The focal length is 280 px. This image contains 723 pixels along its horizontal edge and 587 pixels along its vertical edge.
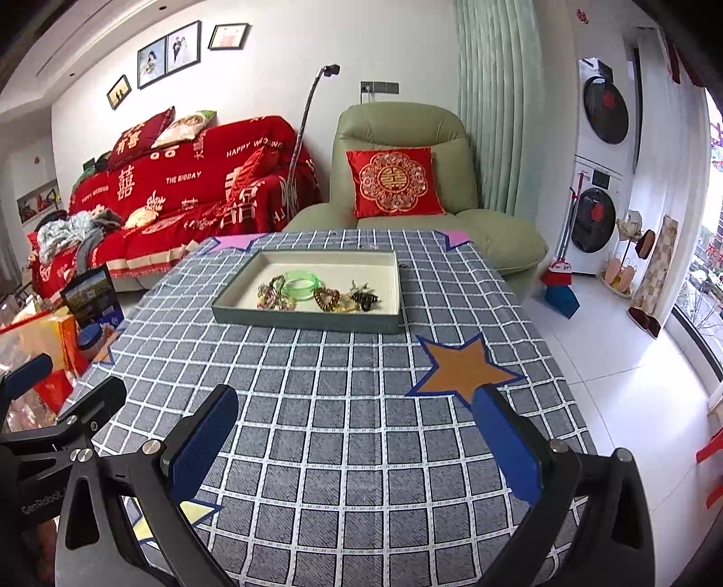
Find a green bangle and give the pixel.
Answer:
[301, 285]

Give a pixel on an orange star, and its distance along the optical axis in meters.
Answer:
(462, 368), 0.331 meters

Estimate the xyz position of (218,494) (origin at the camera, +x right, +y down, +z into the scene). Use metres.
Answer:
(-0.131, 0.180, 0.201)

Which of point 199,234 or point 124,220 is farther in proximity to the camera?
point 124,220

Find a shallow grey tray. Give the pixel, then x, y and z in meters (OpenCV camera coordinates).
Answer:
(307, 323), at (-0.066, 0.021, 0.391)

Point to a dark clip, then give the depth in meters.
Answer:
(365, 300), 0.433 meters

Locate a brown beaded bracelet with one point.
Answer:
[326, 299]

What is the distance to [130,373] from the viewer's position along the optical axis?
318 mm

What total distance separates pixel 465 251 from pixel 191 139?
1832 mm

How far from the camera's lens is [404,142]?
4.052 feet

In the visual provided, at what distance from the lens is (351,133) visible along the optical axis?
1.256 meters

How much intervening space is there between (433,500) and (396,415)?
10.4 cm

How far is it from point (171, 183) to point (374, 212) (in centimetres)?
147.6

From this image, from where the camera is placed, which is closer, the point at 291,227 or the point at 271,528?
the point at 271,528

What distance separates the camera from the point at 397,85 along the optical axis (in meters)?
1.405

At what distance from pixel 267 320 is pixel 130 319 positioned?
0.324 metres

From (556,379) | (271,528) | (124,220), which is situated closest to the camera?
(271,528)

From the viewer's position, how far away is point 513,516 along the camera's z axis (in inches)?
6.76

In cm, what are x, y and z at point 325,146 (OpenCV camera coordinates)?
(-19.2, -109.8, 165.0)

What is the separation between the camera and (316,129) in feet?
5.205

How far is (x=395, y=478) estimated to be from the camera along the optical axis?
22.3 centimetres

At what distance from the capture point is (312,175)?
1586 millimetres
